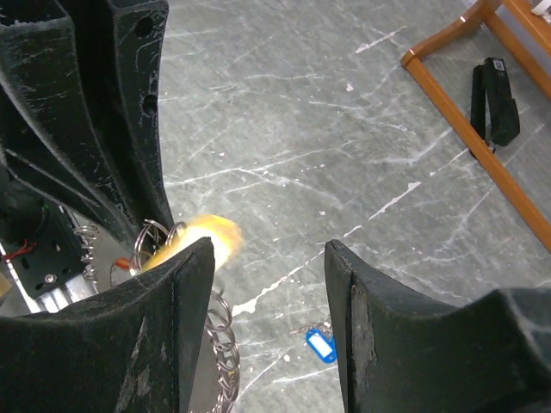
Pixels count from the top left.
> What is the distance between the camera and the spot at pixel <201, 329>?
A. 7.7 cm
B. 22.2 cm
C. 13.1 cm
C. 13.1 cm
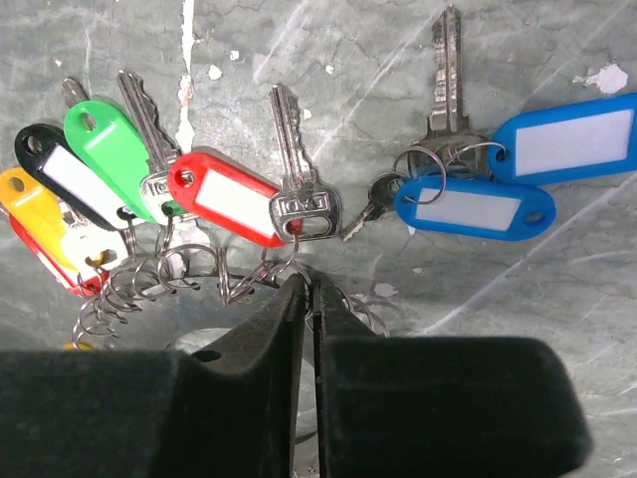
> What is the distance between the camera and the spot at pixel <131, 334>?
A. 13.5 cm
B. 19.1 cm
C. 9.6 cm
B. 19.1 cm
